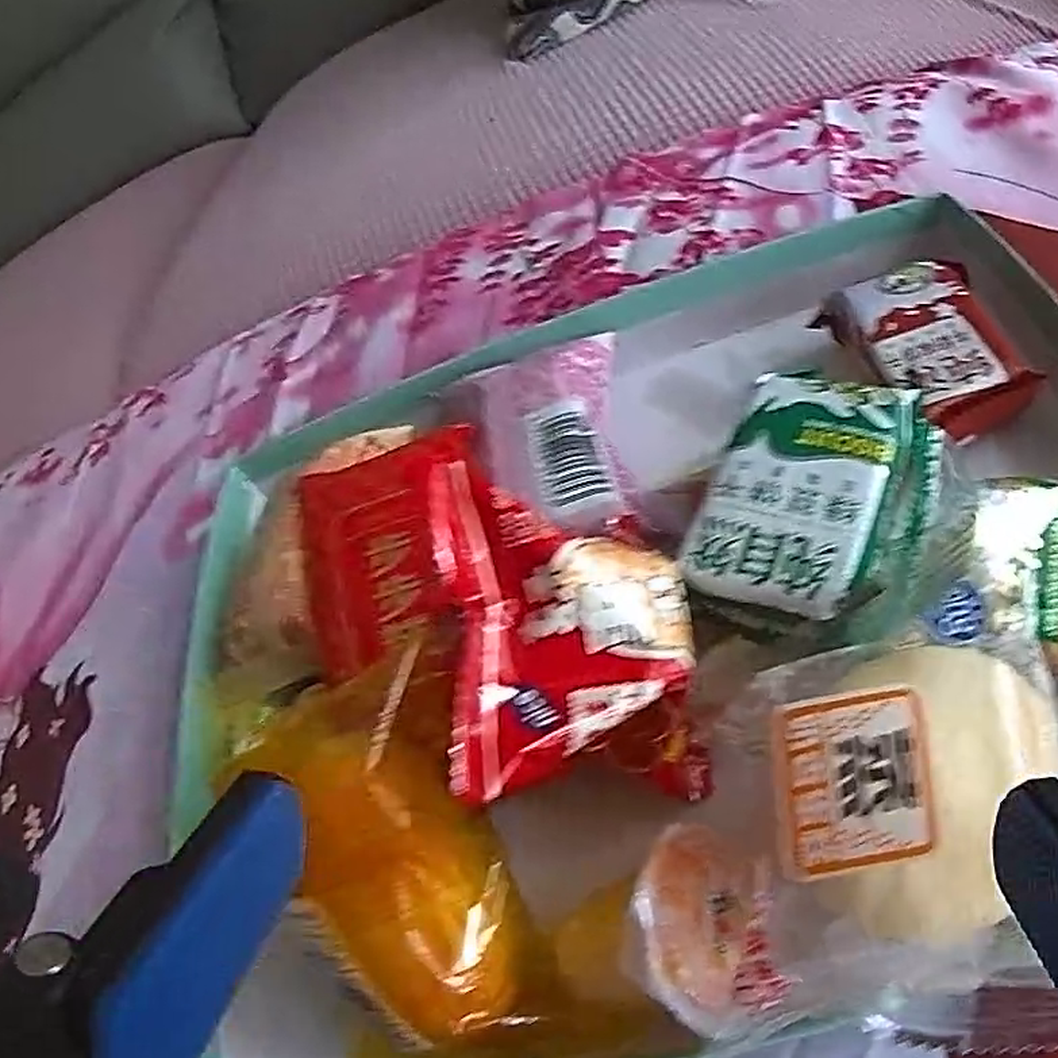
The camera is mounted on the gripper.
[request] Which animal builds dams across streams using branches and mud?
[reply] Beavers build dams across streams using branches and mud.
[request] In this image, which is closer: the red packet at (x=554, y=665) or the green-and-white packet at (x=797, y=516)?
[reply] the red packet
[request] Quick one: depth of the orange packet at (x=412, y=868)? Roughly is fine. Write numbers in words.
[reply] fifteen centimetres
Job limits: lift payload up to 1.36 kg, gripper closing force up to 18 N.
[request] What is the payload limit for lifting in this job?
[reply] 1.36 kg
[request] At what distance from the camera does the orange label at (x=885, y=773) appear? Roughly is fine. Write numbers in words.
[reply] thirteen centimetres
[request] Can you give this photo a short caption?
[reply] A gripper reaches over a shallow box of assorted wrapped snacks set on a pink floral cloth.
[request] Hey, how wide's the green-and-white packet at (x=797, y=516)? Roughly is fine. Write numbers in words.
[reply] five centimetres
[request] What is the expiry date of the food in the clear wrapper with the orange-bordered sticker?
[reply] I can't tell the expiry date, because no readable date shows in the photo.
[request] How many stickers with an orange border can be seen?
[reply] There is one sticker with an orange border.
